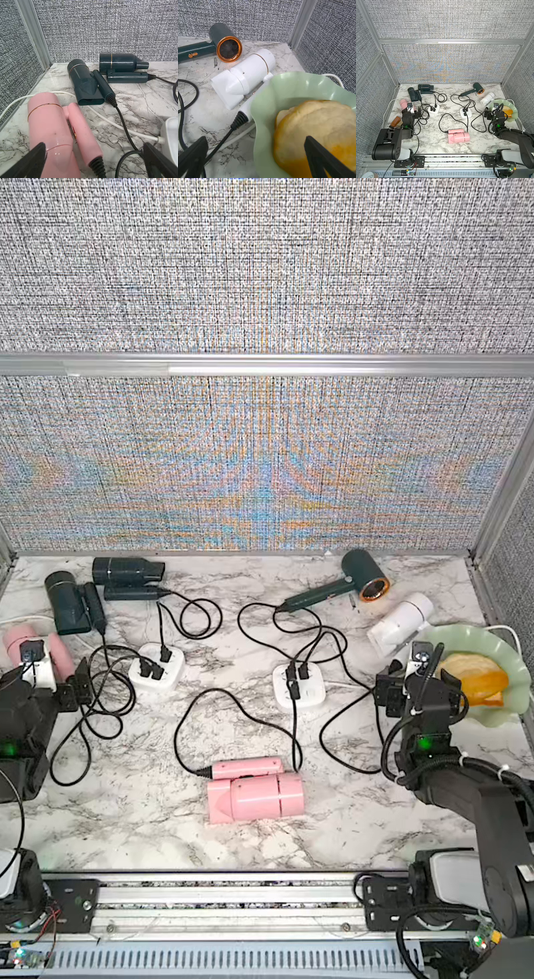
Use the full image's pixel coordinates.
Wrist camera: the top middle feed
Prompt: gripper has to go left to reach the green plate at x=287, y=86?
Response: No

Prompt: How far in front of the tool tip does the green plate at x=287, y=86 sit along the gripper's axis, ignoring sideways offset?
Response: 136 mm

